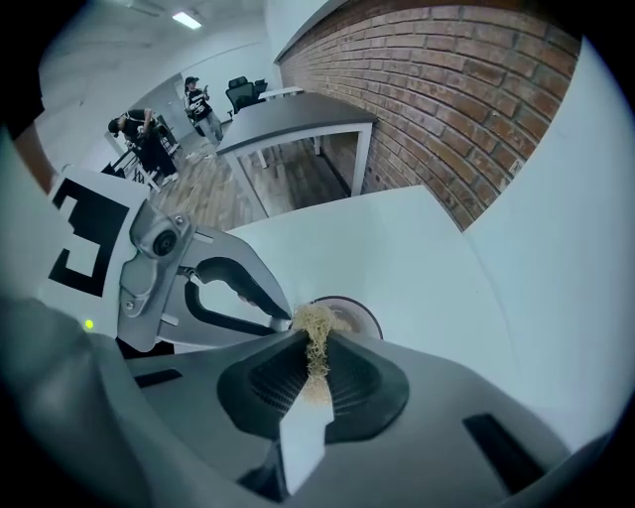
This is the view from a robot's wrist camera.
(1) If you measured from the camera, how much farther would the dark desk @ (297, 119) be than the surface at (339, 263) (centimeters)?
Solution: The offset in depth of the dark desk @ (297, 119) relative to the surface at (339, 263) is 35.1 cm.
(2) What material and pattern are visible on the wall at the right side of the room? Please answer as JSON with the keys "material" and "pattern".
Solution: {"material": "brick", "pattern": "horizontal rows"}
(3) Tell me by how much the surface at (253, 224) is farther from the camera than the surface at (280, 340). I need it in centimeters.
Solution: From the camera, the surface at (253, 224) is more distant than the surface at (280, 340) by 19.7 cm.
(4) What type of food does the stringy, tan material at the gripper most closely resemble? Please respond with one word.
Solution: Noodles
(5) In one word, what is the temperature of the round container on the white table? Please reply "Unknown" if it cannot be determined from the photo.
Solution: Unknown
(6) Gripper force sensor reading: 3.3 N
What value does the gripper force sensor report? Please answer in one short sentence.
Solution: The gripper force sensor reports 3.3 N.
